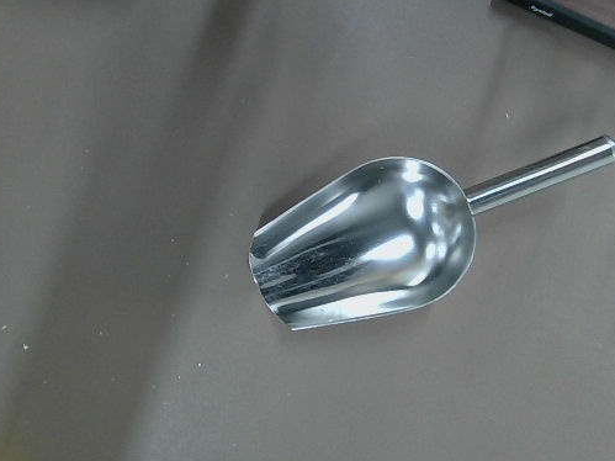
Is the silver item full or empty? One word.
Empty
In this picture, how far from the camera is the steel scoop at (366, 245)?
~36.8 centimetres.
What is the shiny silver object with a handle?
A metal scoop
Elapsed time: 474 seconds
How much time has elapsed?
474 seconds have elapsed.
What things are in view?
A metal scoop and part of a black object, on a grey-brown surface
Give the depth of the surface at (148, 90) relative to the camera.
~38.3 centimetres.
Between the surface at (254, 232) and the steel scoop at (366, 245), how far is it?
~7.9 centimetres.
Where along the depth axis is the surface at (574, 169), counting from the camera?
~35.3 centimetres.
